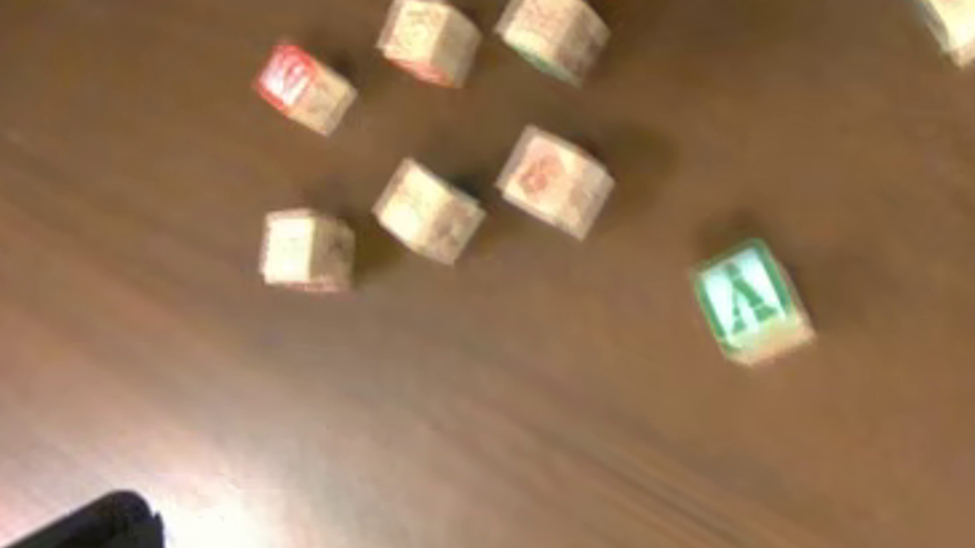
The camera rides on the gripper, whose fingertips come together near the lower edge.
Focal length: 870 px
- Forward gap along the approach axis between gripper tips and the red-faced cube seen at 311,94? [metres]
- 0.356 meters
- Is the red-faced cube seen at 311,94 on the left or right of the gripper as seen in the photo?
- left
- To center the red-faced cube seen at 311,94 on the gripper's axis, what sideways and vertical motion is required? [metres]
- 0.137 meters to the left; 0.052 meters down
